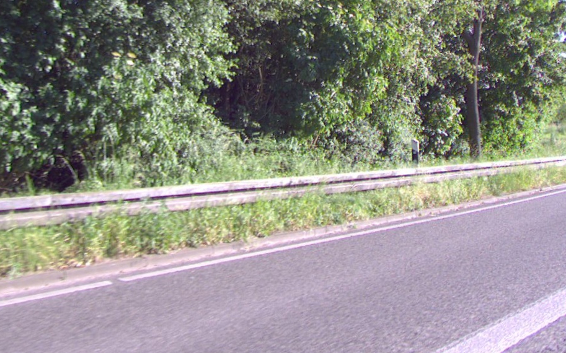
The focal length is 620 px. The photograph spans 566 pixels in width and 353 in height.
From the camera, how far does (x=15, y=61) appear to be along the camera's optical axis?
8688 millimetres

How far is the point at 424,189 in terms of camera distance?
12253 millimetres

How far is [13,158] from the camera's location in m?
8.94

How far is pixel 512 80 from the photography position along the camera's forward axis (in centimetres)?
2383

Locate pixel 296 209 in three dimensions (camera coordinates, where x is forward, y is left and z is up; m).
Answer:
(8.85, -0.16, -0.44)

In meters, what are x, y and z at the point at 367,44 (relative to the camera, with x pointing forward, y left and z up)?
(13.43, -1.75, 2.72)

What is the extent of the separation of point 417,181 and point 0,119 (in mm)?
7498

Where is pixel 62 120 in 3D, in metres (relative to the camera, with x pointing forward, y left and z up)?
(9.09, 3.39, 0.81)

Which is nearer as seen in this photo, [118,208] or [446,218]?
[118,208]

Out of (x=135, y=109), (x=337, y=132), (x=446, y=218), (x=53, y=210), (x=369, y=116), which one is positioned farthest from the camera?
(x=369, y=116)

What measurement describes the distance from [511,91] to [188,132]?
16980mm

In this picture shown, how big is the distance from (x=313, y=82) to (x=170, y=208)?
27.1ft

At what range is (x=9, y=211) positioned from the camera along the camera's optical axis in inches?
227

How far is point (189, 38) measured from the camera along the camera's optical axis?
34.9 ft

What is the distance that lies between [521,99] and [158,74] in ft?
55.3

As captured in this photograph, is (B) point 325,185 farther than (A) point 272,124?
No

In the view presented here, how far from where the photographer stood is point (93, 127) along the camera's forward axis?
355 inches

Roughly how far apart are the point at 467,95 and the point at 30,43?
1719 centimetres

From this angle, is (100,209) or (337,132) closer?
(100,209)

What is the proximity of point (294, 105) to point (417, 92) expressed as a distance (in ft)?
26.2

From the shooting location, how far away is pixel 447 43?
20.9 m

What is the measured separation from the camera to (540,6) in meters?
24.9

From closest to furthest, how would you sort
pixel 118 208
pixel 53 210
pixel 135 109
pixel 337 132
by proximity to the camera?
pixel 53 210, pixel 118 208, pixel 135 109, pixel 337 132
